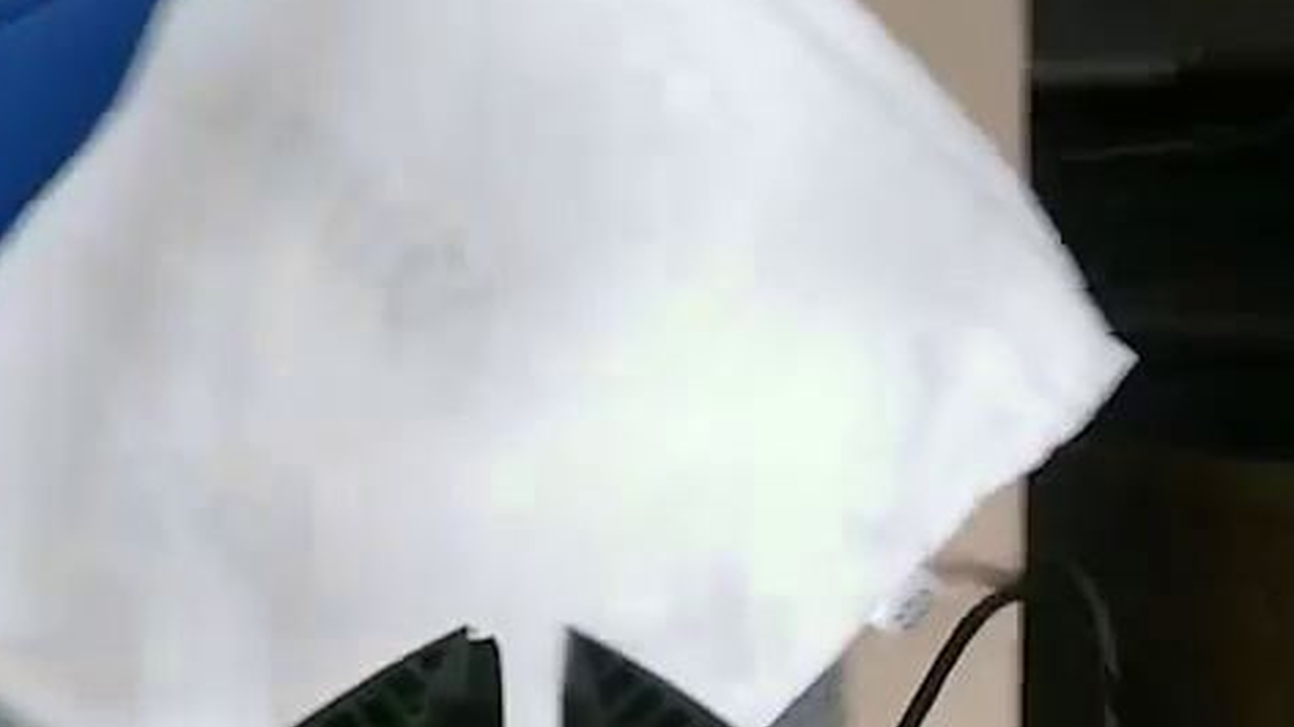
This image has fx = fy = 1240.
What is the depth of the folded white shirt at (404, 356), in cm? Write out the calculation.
Actual size ≈ 18.3 cm
Edges: (116, 106), (798, 696)
Size in the image = sqrt((798 - 116)^2 + (696 - 106)^2) = 902 px
Depth = focal length * actual size / size in the image = 1240 * 18.3 / 902 = 25.2 cm
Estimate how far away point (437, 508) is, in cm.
25.8
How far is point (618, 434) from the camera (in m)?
0.254
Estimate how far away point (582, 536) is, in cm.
25.6
